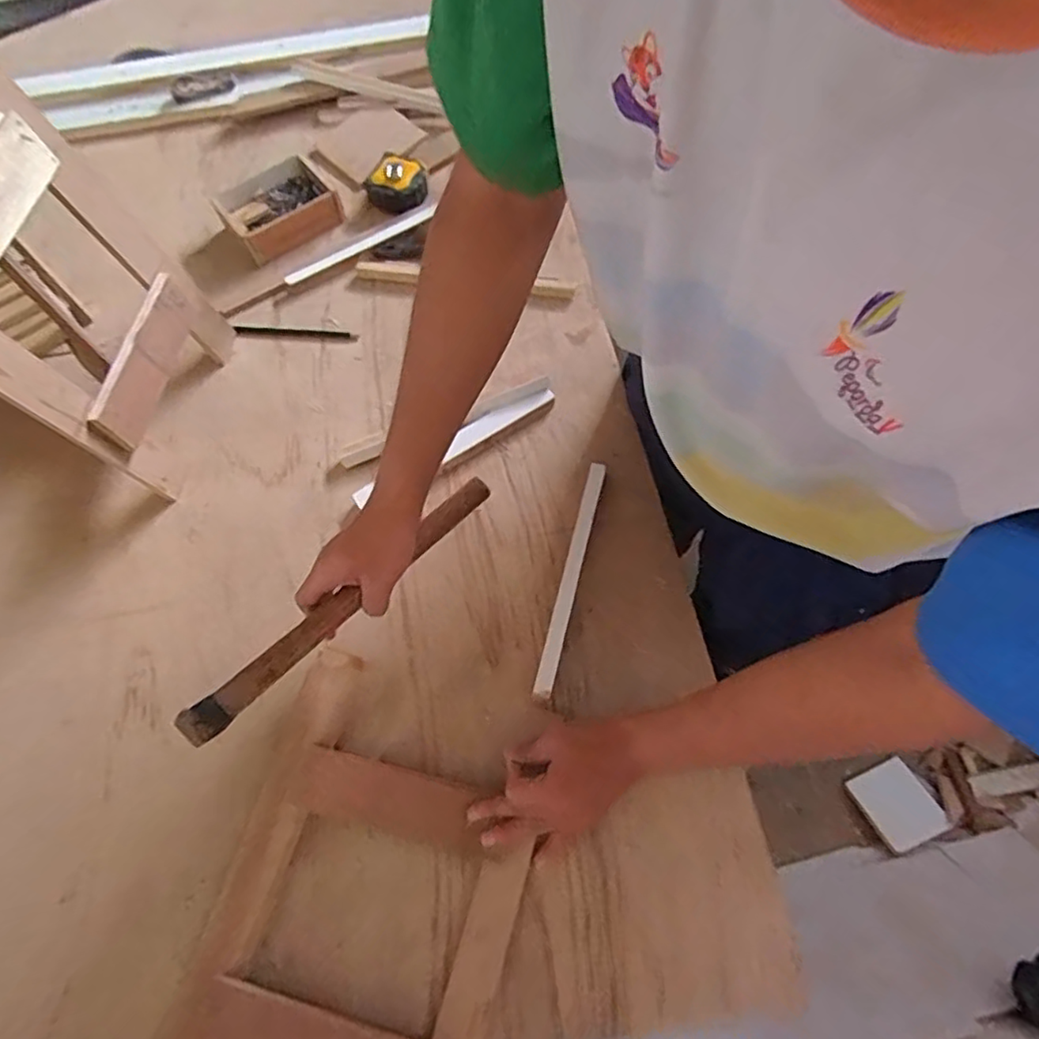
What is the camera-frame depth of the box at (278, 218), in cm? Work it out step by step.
Opposite edges: (233, 234), (329, 183)
Physical size across the view ≈ 14.9 cm
Apparent size = √((329 - 233)² + (234 - 183)²) = 109 px
Focal length ≈ 620 px
Distance from the camera = focal length · physical size / apparent size = 620 · 14.9 / 109 = 84.8 cm
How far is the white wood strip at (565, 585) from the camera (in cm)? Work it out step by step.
Opposite edges: (597, 463), (539, 701)
Physical size across the view ≈ 24.8 cm
Apparent size = √((597 - 539)² + (701 - 463)²) = 245 px
Distance from the camera = focal length · physical size / apparent size = 620 · 24.8 / 245 = 62.8 cm
